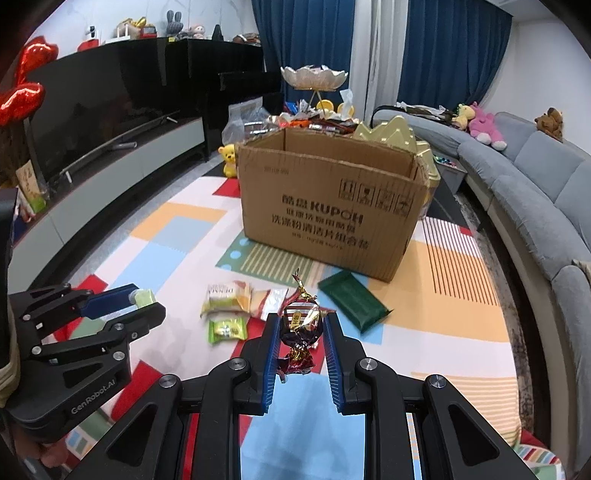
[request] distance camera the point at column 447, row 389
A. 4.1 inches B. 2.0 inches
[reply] B
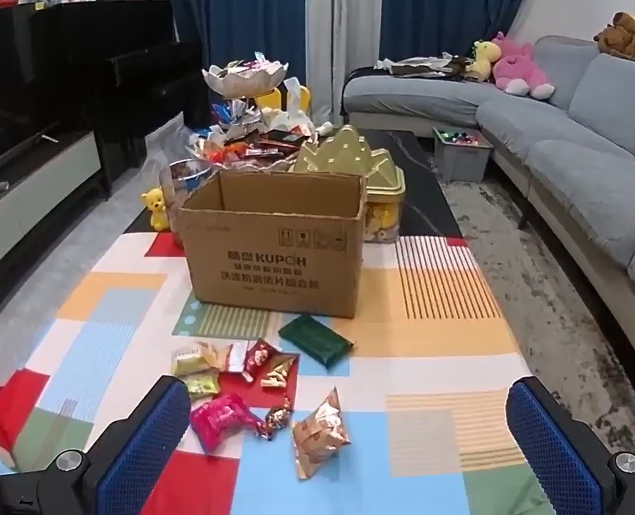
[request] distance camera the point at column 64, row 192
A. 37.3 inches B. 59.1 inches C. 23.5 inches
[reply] B
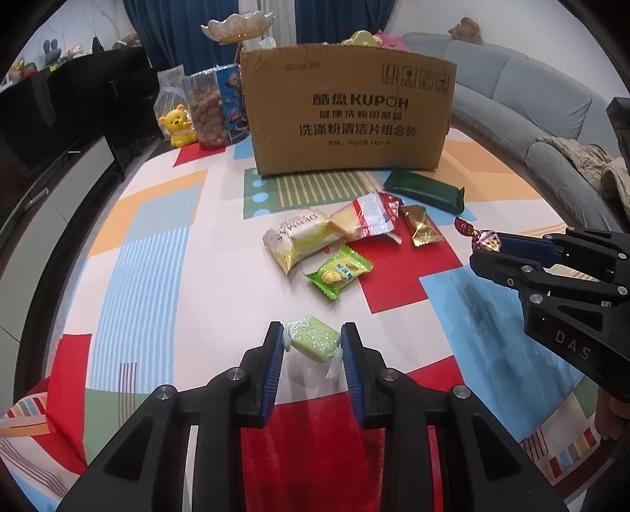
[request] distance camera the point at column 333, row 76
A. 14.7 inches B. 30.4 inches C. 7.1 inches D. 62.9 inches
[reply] C
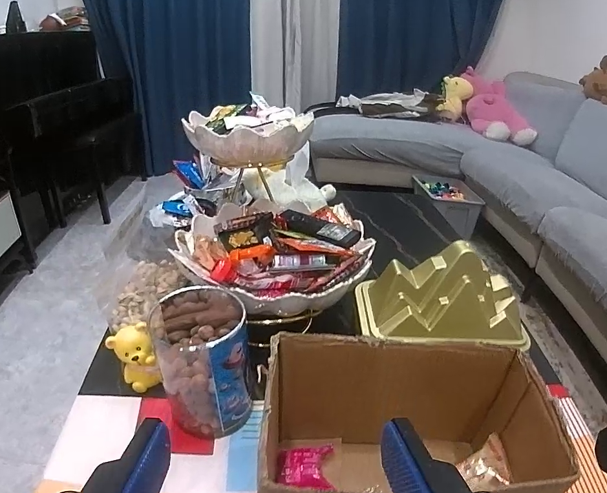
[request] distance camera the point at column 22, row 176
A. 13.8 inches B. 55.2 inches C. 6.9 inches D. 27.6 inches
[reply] B
